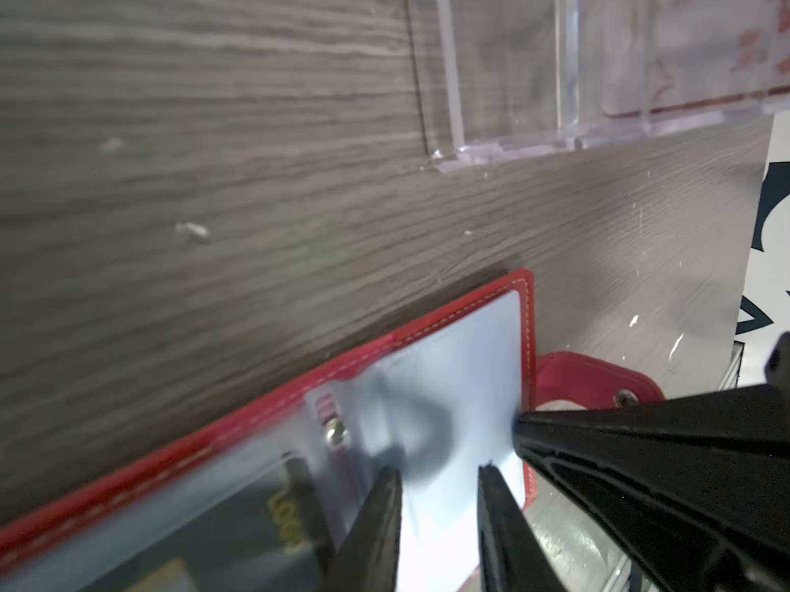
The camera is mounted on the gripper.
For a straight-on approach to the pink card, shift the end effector 8.3 centimetres to the right and 10.0 centimetres up.
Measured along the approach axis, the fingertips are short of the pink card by 3.6 centimetres.
